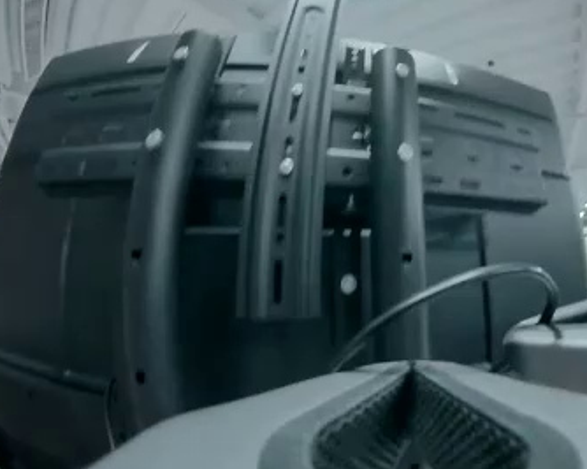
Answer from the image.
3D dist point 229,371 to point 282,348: 6.4 centimeters.
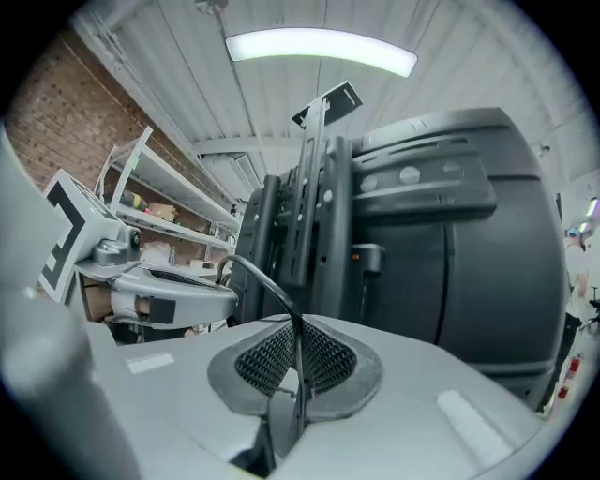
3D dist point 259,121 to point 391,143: 185.9 centimeters.
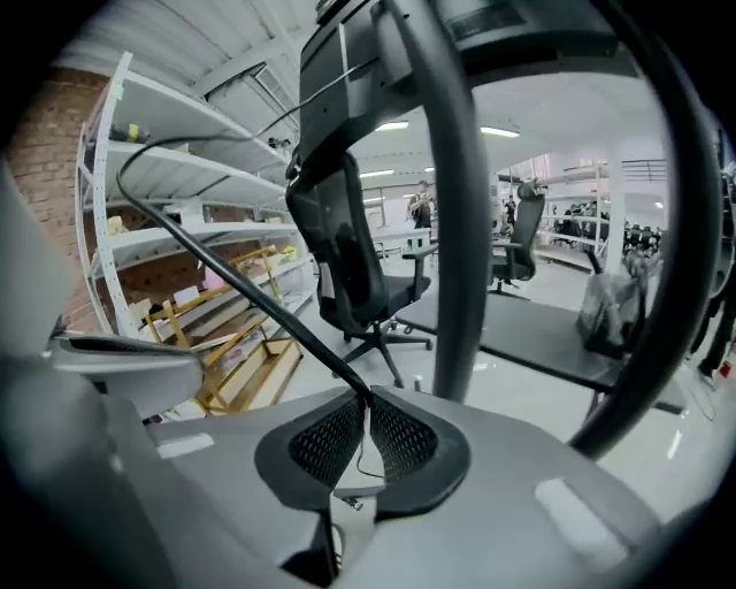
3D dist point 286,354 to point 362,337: 50.0 centimeters.
